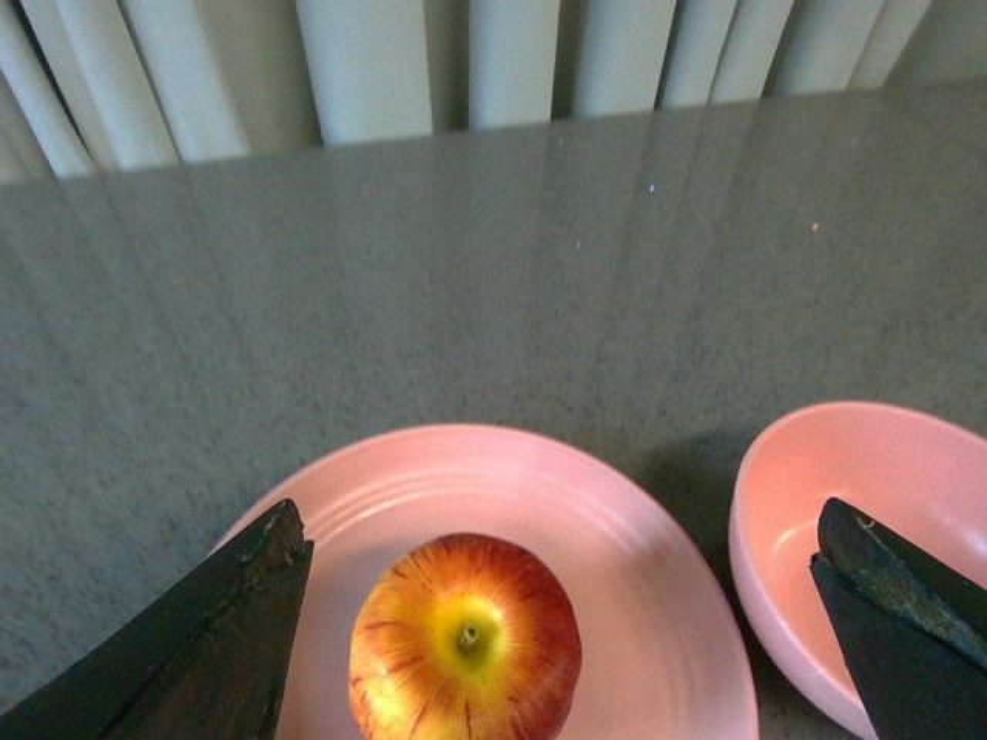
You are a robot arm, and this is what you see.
Does a leftward nudge carry the plate seen at (666,669) away from the centre or toward the centre of the image?
Toward the centre.
Is a small rightward camera yaw a good way to centre the plate seen at (666,669)?
Yes.
